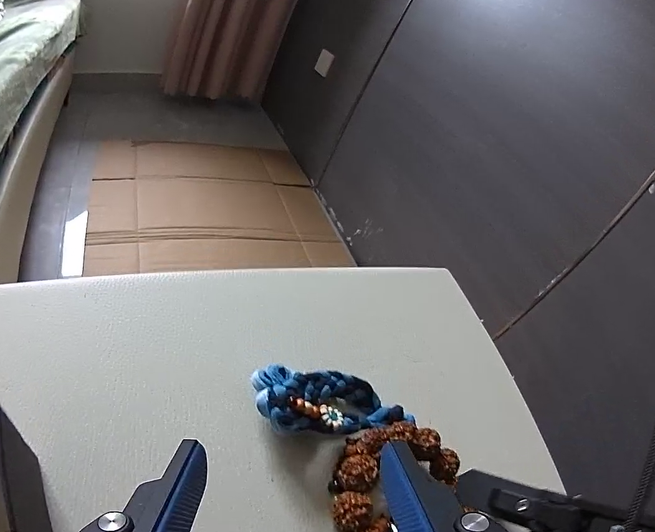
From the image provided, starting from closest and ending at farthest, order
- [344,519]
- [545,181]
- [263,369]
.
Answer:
[344,519] → [263,369] → [545,181]

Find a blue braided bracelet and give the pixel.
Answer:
[320, 400]

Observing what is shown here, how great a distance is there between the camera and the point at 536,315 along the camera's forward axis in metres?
0.606

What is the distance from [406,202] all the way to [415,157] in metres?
0.110

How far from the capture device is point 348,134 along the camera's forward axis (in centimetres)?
109.5

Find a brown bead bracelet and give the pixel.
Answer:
(360,500)

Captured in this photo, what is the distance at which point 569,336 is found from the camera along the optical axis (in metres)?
0.548

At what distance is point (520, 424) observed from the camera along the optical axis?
249 millimetres

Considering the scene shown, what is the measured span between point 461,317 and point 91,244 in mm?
797

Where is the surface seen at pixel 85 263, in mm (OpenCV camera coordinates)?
(-521, -28, 719)

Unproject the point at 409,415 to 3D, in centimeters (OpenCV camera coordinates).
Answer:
(5.0, 8.6, 21.1)

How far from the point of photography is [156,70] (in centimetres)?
136.4

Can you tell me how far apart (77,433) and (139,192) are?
94.8 cm

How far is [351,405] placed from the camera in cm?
20.4

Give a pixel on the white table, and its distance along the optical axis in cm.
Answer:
(139,351), 17.7 cm

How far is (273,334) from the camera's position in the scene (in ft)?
0.721

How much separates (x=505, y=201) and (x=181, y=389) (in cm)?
67.1

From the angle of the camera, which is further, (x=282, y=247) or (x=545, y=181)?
(x=282, y=247)

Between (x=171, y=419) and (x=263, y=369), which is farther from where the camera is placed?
(x=263, y=369)

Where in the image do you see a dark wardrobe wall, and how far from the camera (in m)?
(538,133), 0.602 m

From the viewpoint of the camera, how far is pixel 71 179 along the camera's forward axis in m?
0.889
